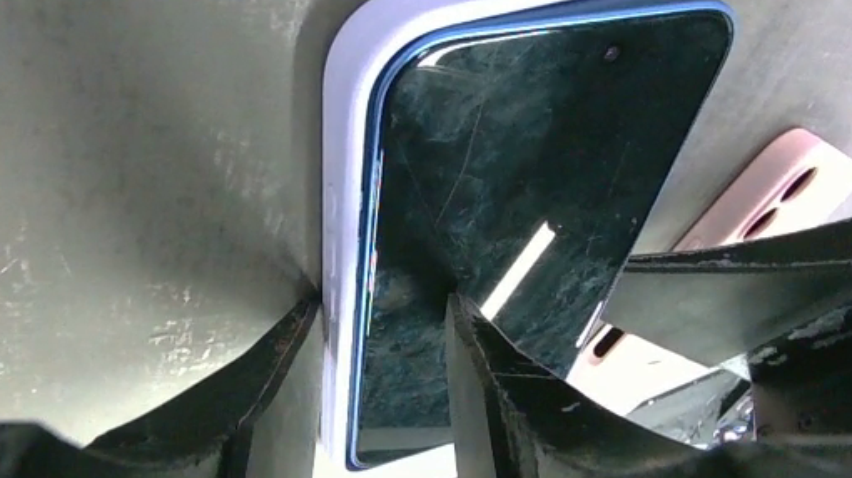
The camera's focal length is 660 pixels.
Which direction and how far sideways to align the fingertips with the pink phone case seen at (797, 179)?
14.4cm to the right

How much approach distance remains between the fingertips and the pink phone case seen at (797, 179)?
about 7.8cm

